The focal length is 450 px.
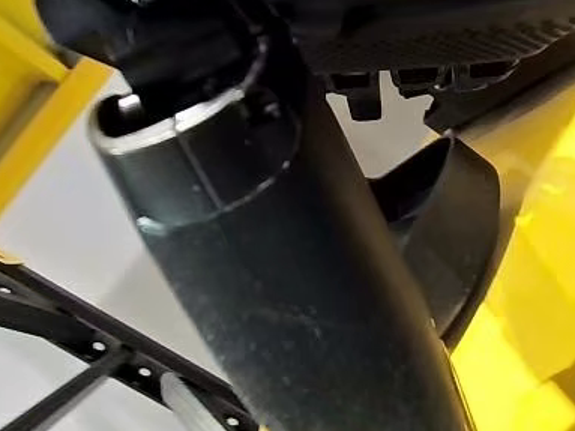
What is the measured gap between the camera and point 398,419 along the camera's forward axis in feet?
0.254

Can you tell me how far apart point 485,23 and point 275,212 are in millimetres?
40

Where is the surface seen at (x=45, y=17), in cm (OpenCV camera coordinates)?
(-3.2, -2.7, 6.7)

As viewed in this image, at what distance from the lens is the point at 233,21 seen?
0.191 ft

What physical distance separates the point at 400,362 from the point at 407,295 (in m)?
0.011

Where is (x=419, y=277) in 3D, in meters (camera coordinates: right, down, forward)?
(0.051, 0.024, 0.172)

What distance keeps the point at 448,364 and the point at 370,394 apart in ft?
0.059

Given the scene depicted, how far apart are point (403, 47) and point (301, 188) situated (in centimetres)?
2.9

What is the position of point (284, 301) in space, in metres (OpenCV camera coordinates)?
(0.000, 0.012, 0.068)

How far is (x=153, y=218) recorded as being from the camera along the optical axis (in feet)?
0.214

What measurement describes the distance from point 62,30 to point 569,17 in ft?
0.234

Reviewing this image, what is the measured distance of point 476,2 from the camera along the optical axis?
5.5 cm

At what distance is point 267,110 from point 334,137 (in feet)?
0.038

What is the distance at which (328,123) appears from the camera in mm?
65

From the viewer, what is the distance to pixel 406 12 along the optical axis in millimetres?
58

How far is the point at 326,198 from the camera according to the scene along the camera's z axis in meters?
0.064

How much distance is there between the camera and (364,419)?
7.7cm

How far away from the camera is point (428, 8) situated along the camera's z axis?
0.057 m
